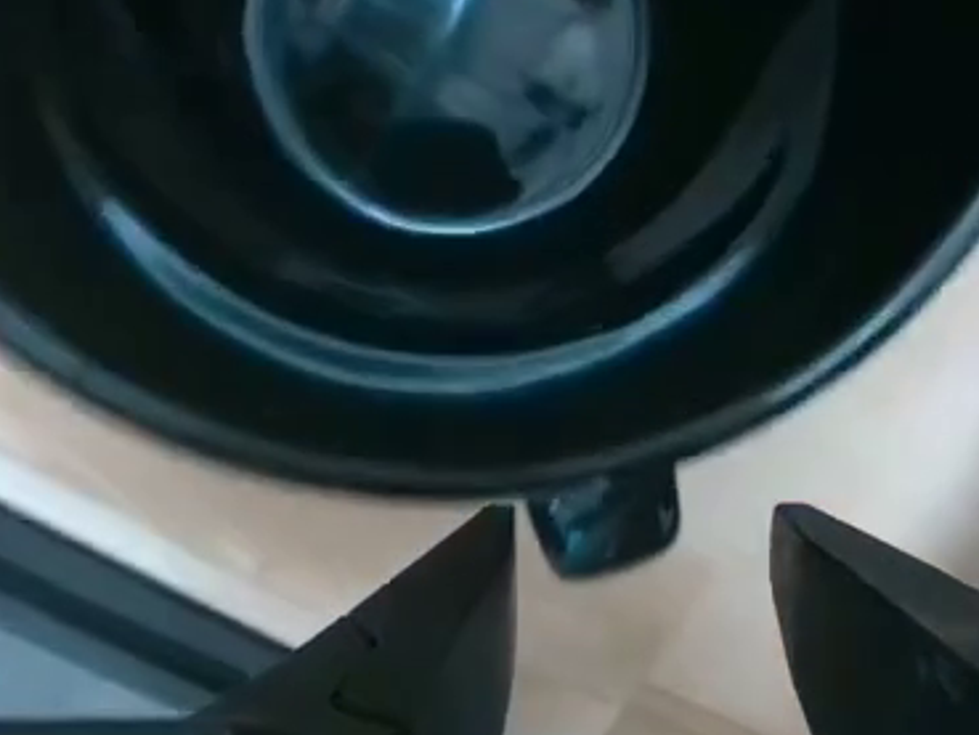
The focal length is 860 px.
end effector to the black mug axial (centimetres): 5
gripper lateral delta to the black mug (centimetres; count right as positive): -3
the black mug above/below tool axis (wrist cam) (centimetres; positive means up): 3
